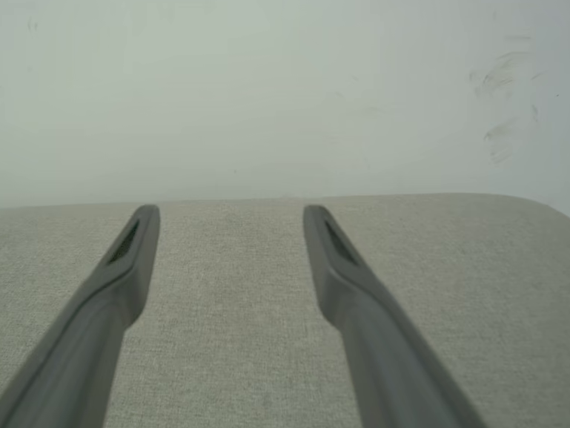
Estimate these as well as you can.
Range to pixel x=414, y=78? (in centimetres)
about 59.2 centimetres

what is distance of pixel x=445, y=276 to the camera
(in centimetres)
about 35.0 centimetres

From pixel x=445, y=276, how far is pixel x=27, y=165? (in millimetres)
about 722 millimetres

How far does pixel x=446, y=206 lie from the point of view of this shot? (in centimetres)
about 47.3 centimetres

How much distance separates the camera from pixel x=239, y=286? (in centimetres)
about 32.7 centimetres

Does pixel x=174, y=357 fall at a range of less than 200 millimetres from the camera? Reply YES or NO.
NO

